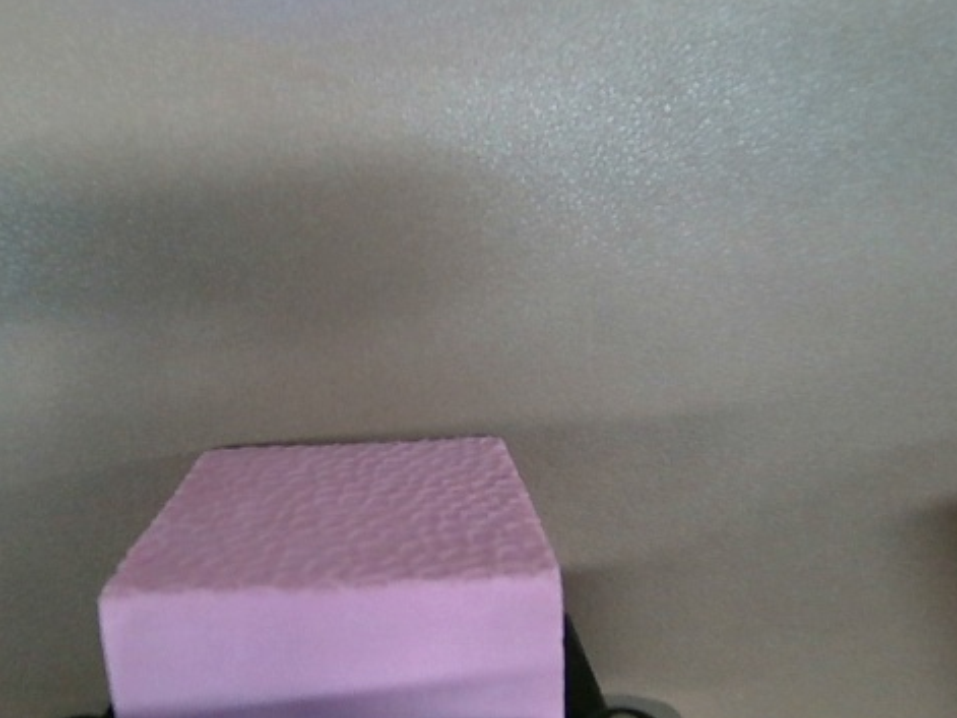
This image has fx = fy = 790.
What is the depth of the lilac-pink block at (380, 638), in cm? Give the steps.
Real size ≈ 5.9 cm
Opposite edges: (102, 638), (561, 638)
Size in pixels = 561 - 102 = 459 px
Distance from the camera = focal length * real size / size in pixels = 790 * 5.9 / 459 = 10.2 cm
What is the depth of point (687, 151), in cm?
14.8
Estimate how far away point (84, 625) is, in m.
0.164
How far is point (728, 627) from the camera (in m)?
0.168
